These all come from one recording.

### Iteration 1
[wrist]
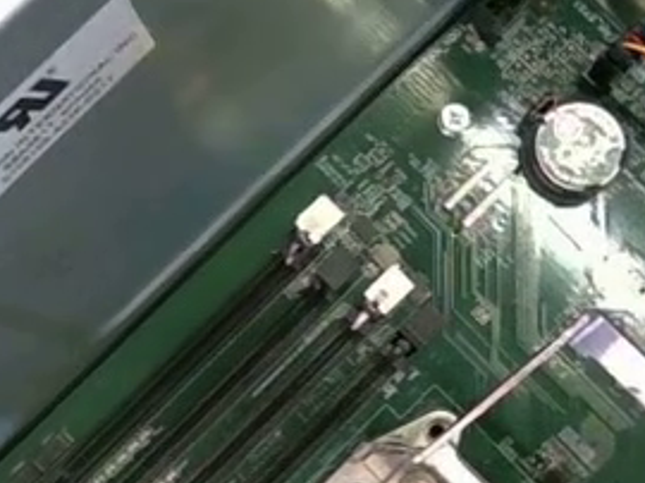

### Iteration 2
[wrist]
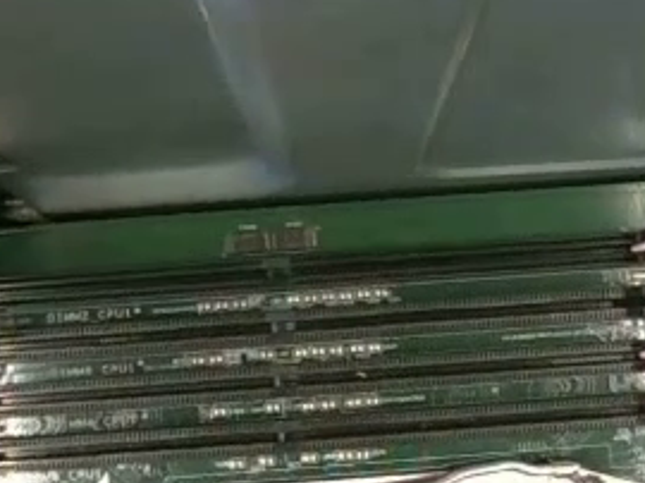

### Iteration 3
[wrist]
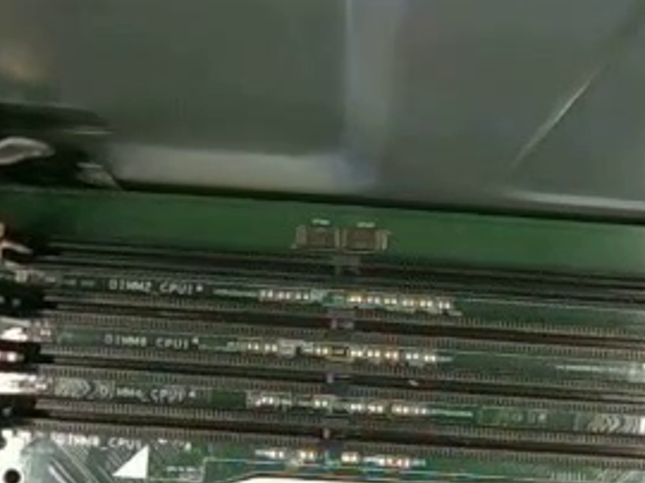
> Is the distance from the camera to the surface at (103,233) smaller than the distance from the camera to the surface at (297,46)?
no
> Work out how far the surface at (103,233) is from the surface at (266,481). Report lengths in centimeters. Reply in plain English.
Straight-line distance, the surface at (103,233) to the surface at (266,481): 5.7 centimetres.
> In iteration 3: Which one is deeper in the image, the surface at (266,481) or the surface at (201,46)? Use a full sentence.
Of the surface at (201,46) and the surface at (266,481), the one farther from the camera is the surface at (266,481).
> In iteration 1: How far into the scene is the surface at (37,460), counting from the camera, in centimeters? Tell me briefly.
The camera depth at the surface at (37,460) is 20.3 centimetres.
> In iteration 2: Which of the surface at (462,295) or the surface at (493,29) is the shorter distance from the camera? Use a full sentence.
Depth-wise, of the surface at (462,295) and the surface at (493,29), the nearer is the surface at (493,29).
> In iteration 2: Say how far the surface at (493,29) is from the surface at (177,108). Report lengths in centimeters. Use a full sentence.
A straight line from the surface at (493,29) to the surface at (177,108) would be 4.8 centimetres long.
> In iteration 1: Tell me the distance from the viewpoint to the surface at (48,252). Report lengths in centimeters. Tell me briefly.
The depth of the surface at (48,252) is 14.0 centimetres.
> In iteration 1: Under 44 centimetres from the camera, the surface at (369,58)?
yes
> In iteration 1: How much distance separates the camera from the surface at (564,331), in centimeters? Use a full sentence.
The distance between the lens and the surface at (564,331) is 19.3 centimetres.
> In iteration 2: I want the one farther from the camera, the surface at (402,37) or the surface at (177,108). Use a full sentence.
Of the surface at (402,37) and the surface at (177,108), the one sitting further away is the surface at (177,108).
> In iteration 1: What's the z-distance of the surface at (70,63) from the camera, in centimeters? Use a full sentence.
Looking through the camera, the surface at (70,63) is about 10.2 centimetres away.
